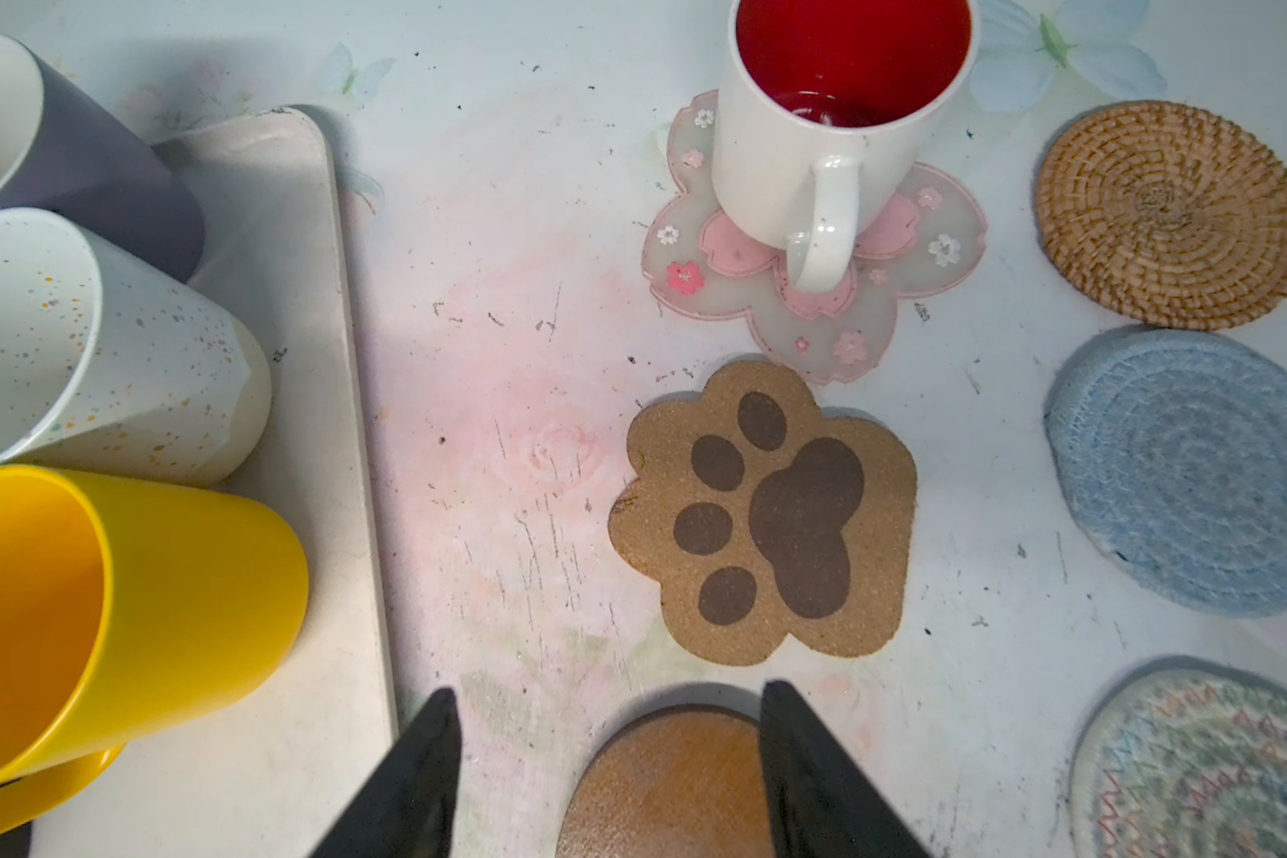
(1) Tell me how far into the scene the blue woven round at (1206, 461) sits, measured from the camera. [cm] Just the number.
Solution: 22.1
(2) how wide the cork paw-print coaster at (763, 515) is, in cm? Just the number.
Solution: 12.0
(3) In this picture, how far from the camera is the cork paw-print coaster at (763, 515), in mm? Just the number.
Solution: 235
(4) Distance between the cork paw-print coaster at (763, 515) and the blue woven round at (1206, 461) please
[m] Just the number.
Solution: 0.176
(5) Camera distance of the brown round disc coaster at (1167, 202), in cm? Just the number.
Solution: 25.1
